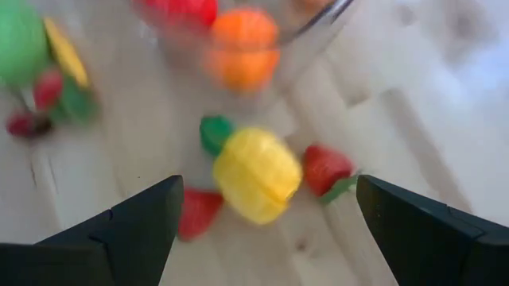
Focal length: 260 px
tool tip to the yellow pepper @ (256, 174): 32 mm
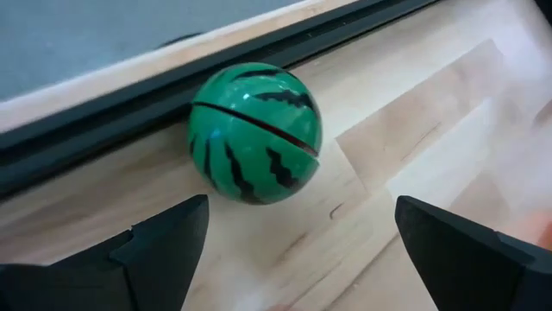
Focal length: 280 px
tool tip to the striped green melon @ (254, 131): 35 mm
